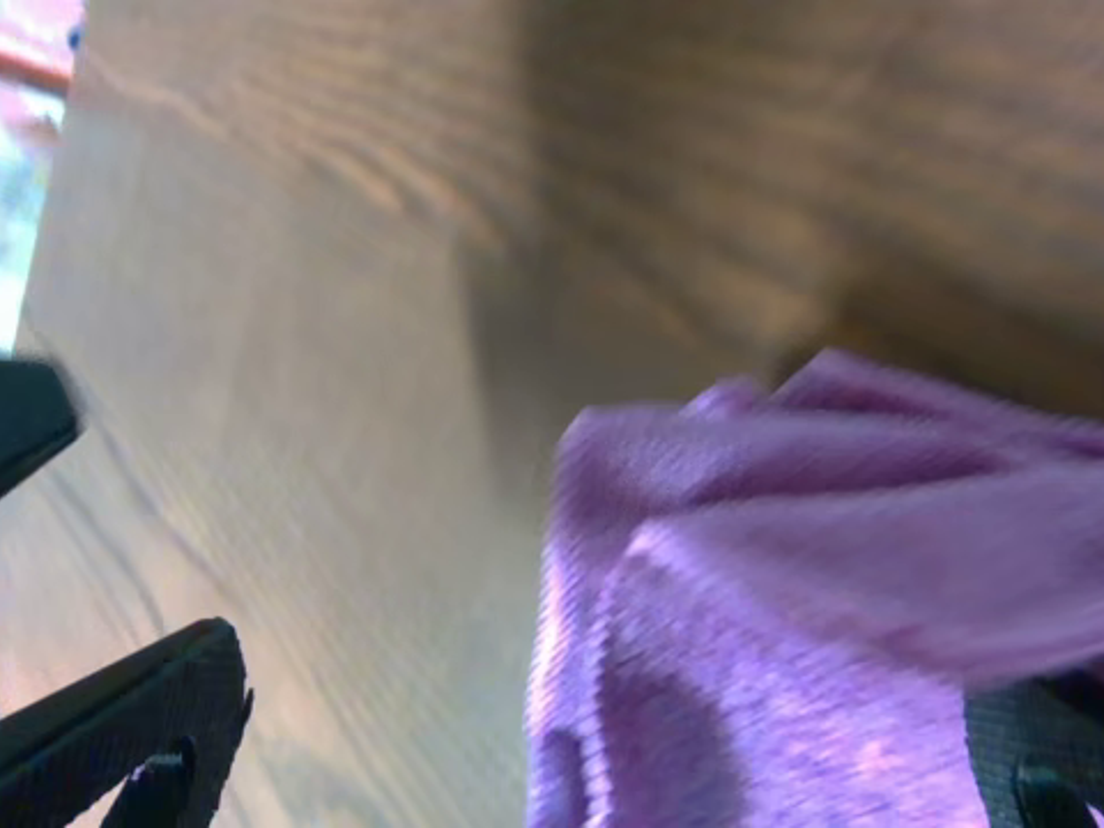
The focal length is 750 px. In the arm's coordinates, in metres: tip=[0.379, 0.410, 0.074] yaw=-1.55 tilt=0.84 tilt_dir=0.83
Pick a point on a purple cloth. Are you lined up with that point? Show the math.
Purple cloth: pixel (863, 541)
Spot straight below the gripper: (838, 611)
Offset right in the image ≈ 0.018 m
Offset up in the image ≈ 0.018 m
Image right, in the arm's axes = (cos(yaw), sin(yaw)) = (cos(-1.55), sin(-1.55)) = (0.021, -1.000)
Image up, in the arm's axes = (-sin(yaw), cos(yaw)) = (1.000, 0.021)
Move = offset right × image right + offset up × image up = 0.018 × (0.021, -1.000) + 0.018 × (1.000, 0.021) = (0.018, -0.018) m
Target = tip + move = (0.379, 0.410) + (0.018, -0.018) = (0.397, 0.392) m
Length of the move = √(0.018² + (-0.018)²) = 0.025 m
Lined up (within 0.02 m)? 0.025 ≥ 0.02, so no
